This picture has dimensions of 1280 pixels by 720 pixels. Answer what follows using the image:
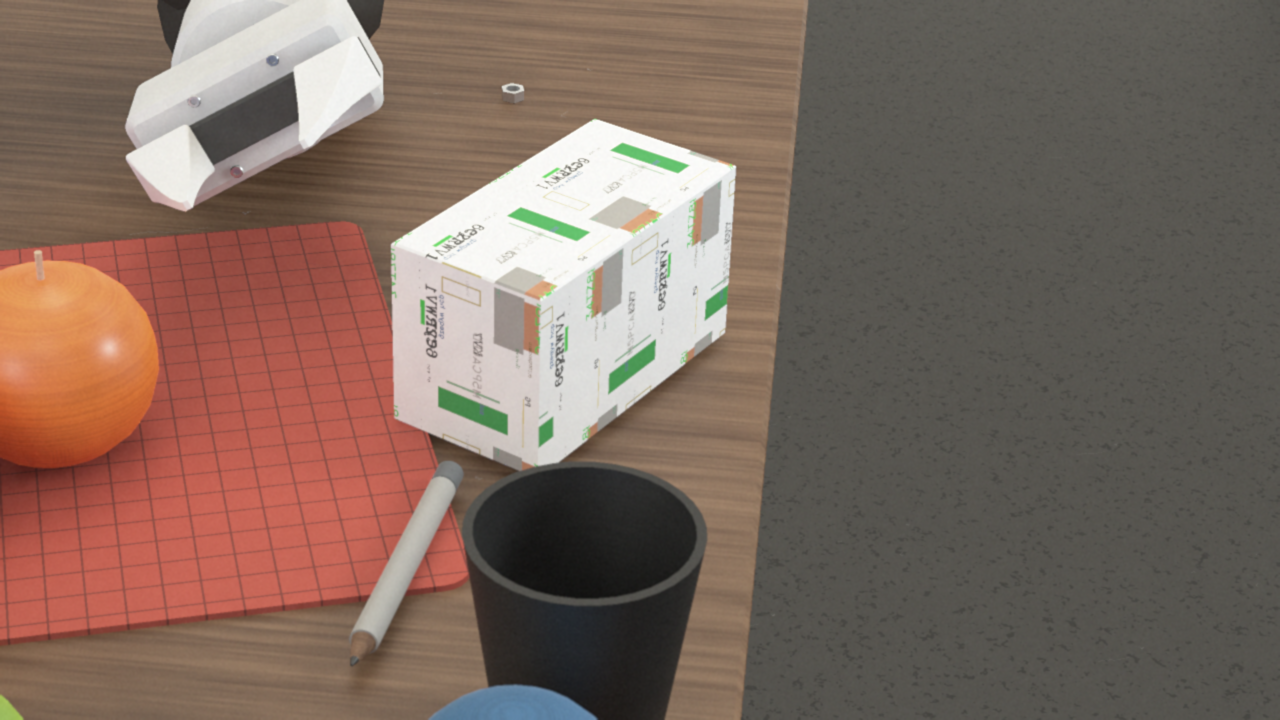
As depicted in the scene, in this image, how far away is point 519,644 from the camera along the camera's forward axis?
68.4cm

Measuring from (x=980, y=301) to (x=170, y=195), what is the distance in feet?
4.920

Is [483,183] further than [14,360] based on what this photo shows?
Yes

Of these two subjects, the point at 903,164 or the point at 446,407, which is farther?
the point at 903,164

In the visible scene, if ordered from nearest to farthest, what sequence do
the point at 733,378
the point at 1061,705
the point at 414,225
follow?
the point at 733,378, the point at 414,225, the point at 1061,705

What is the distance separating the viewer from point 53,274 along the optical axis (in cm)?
82.1

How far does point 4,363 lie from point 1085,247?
171.7cm

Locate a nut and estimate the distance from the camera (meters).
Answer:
(512, 93), 1.106 meters

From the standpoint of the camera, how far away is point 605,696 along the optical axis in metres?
0.691

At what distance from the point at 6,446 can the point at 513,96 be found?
1.189 feet

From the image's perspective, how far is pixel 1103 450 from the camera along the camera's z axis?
2.079m

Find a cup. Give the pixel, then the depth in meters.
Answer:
(585, 557), 0.736 meters

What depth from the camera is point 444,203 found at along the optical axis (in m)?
1.024

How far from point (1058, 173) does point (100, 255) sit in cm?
168.9

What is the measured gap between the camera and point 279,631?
774mm

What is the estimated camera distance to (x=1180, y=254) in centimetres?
238.1

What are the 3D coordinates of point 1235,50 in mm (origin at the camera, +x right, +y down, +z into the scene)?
(690, -359, 2804)

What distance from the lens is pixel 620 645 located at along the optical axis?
679 millimetres

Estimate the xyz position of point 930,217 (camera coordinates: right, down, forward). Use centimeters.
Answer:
(29.1, -14.3, 242.7)
